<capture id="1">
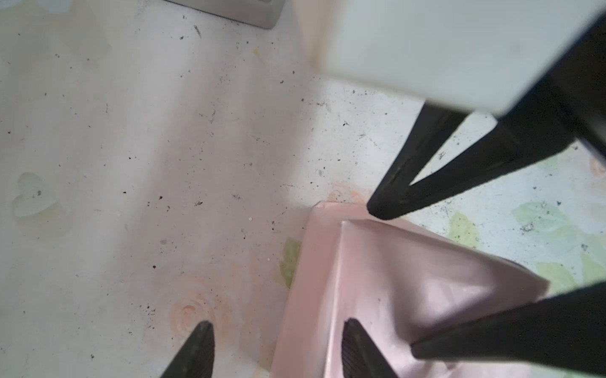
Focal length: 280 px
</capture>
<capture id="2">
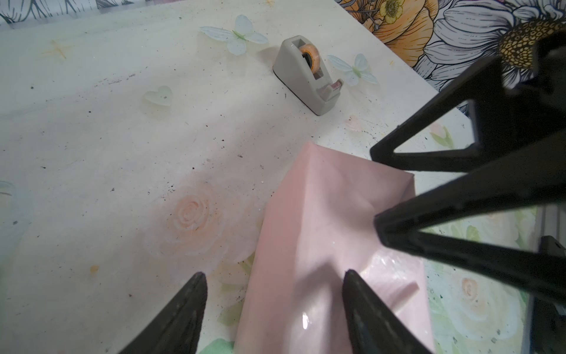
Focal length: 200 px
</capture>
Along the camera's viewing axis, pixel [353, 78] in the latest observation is 40 centimetres out.
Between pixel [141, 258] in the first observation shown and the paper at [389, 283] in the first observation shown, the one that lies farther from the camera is pixel [141, 258] in the first observation shown.
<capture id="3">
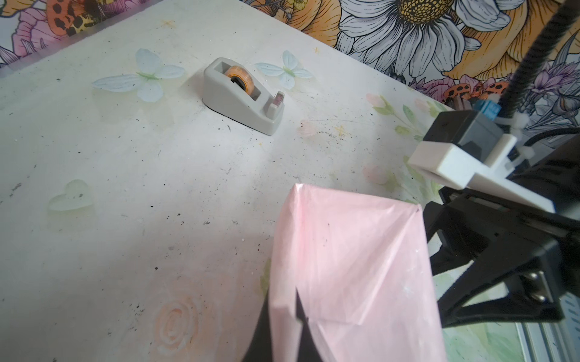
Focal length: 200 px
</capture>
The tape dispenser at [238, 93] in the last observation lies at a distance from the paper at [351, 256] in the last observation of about 24 centimetres.
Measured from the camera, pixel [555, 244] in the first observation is 26 centimetres away.
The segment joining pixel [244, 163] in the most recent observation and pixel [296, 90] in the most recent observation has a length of 19 centimetres.
